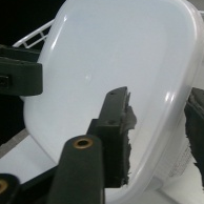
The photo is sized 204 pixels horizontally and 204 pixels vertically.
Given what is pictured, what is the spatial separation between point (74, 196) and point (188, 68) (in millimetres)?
91

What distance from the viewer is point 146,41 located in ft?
0.530

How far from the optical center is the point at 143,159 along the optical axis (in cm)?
13.5

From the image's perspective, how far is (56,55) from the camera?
22.3cm

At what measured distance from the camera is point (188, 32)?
126mm

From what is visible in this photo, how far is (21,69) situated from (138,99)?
0.087 meters

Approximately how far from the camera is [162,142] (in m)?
0.129

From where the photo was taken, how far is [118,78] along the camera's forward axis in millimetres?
174

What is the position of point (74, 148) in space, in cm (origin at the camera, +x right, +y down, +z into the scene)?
(-0.8, 1.4, 7.1)

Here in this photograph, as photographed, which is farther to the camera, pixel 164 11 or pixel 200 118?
pixel 164 11

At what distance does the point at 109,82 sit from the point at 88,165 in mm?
120

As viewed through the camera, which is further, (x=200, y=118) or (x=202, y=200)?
(x=202, y=200)

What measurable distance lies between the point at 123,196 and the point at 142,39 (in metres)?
0.107

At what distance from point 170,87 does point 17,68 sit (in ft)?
0.364

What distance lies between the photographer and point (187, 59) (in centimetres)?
11.8

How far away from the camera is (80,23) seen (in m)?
0.211

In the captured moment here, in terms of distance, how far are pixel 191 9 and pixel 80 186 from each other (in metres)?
0.125

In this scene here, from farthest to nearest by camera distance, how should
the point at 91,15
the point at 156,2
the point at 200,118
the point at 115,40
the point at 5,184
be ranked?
the point at 91,15 > the point at 115,40 > the point at 156,2 > the point at 200,118 > the point at 5,184

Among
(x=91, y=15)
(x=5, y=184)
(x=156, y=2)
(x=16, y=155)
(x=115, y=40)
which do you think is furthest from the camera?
(x=16, y=155)

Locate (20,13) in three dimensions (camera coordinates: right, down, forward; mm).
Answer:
(-363, -403, 1083)

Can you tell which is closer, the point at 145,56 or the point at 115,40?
the point at 145,56

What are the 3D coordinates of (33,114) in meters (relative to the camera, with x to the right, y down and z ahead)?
(-0.064, 0.011, 0.229)

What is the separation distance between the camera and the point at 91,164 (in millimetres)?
64
